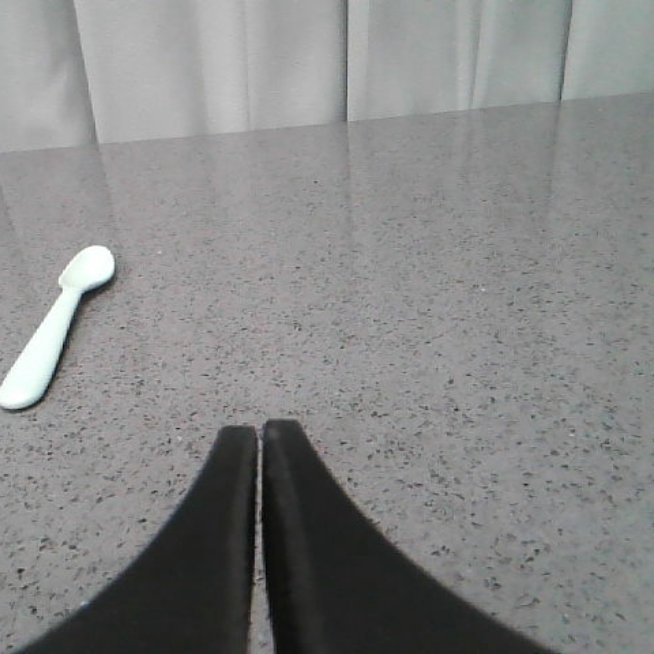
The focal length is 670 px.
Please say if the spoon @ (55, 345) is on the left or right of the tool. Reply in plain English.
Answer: Easy: left.
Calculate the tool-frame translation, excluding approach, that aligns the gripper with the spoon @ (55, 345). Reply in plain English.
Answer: It's 0.097 m to the left and 0.077 m down.
